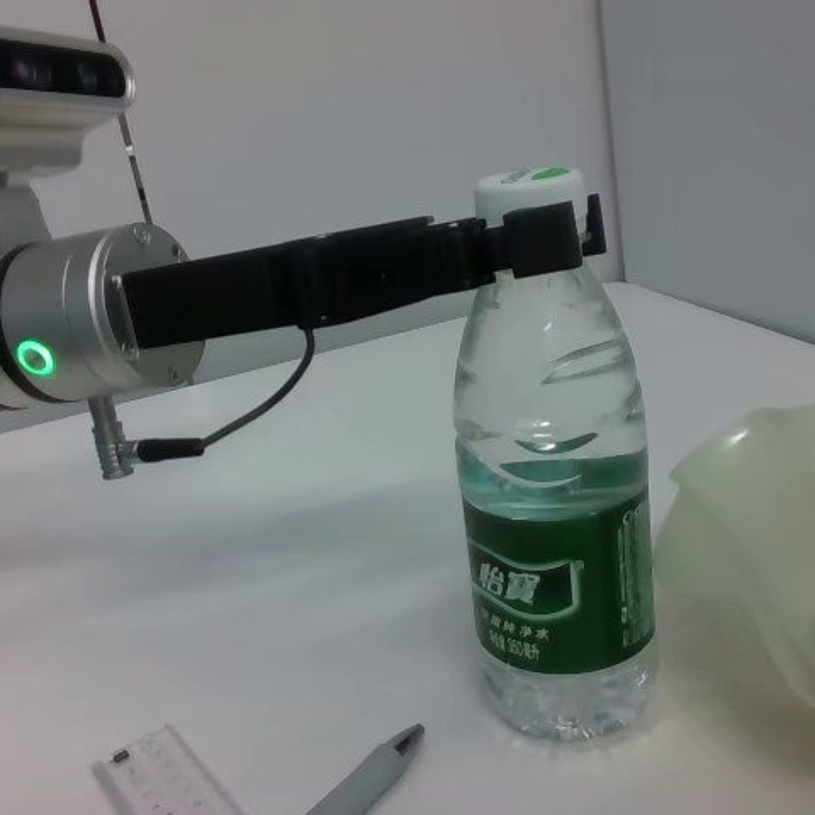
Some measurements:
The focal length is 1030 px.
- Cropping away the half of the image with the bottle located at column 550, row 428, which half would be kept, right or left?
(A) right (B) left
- (B)
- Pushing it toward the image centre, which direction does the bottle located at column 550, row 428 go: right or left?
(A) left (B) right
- (A)
